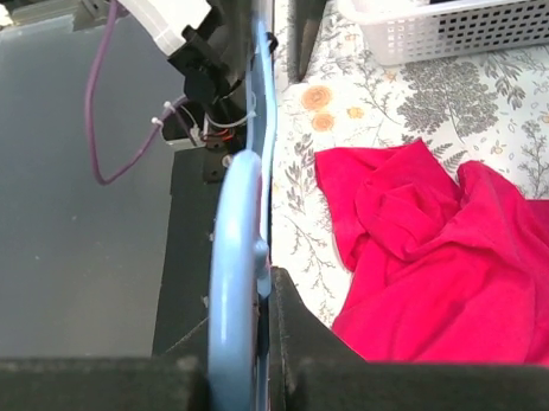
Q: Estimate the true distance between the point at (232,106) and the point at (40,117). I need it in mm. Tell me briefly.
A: 340 millimeters
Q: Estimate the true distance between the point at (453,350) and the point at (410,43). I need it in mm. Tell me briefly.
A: 338 millimeters
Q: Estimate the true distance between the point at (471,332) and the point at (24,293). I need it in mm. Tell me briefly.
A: 487 millimeters
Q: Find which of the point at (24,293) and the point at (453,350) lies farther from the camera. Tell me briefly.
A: The point at (24,293), by depth.
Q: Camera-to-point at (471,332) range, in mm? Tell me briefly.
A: Roughly 361 millimeters.
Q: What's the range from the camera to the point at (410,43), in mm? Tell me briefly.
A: 525 millimeters or so.
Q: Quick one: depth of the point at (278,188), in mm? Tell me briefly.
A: Around 527 millimeters.
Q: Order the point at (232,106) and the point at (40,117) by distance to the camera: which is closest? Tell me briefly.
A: The point at (232,106) is closer.
